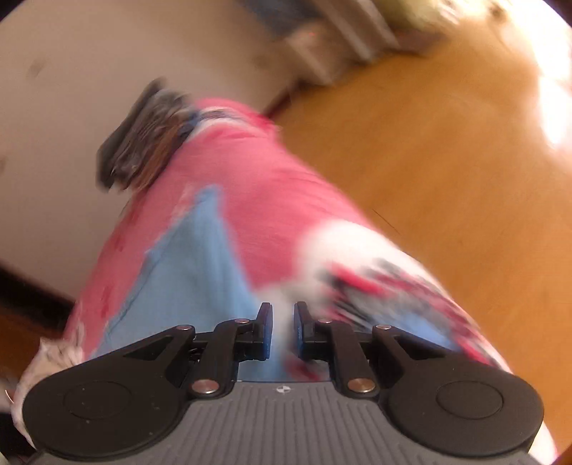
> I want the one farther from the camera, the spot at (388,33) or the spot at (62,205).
Probably the spot at (62,205).
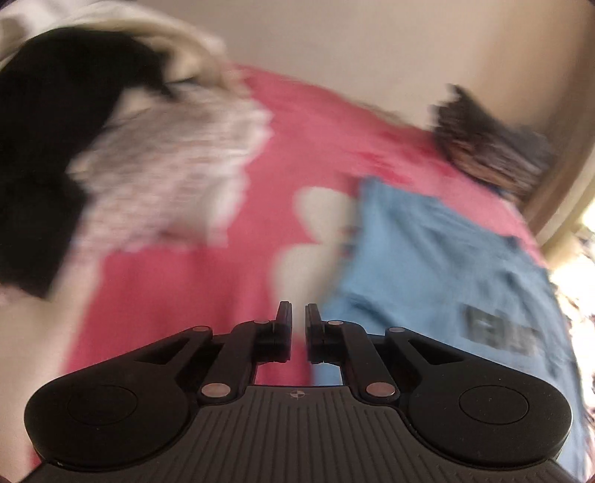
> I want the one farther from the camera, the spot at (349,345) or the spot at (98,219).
Probably the spot at (98,219).
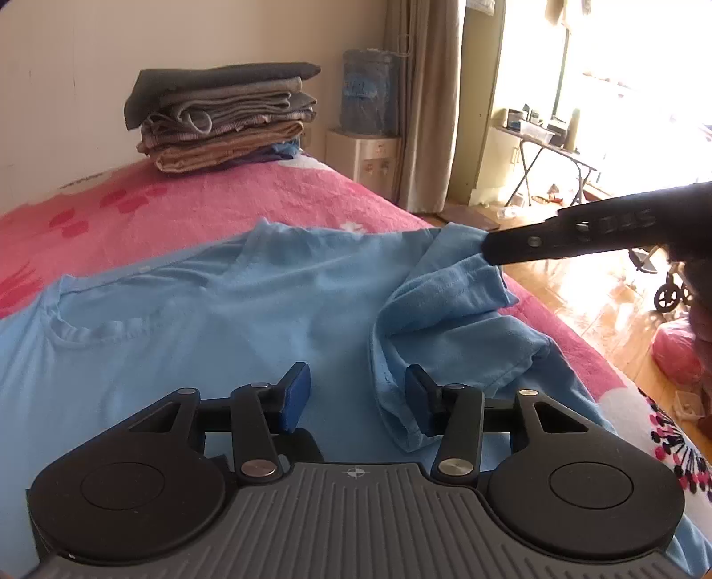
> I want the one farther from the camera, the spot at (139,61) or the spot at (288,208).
Probably the spot at (139,61).
